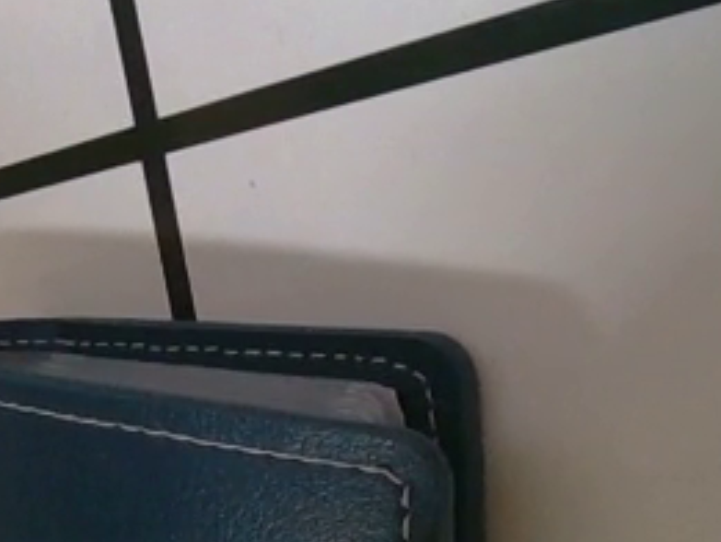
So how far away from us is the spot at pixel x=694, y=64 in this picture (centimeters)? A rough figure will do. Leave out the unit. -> 9
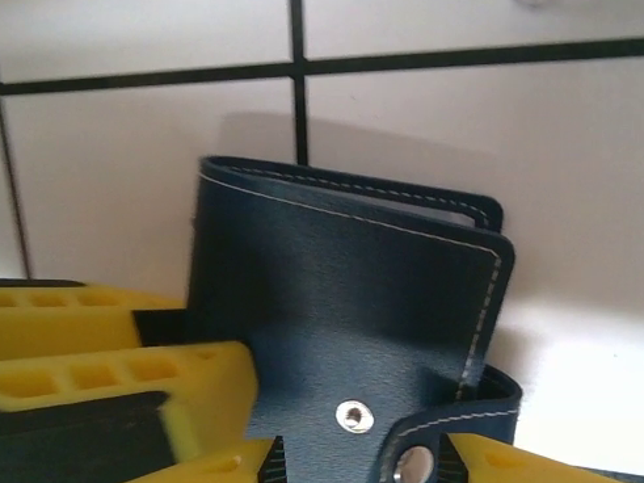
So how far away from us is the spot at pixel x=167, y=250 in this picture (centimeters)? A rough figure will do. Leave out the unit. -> 15
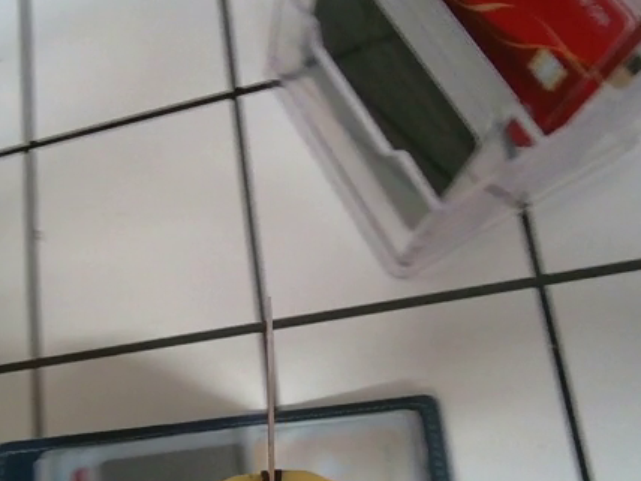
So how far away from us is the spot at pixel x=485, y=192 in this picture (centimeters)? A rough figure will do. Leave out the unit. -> 22
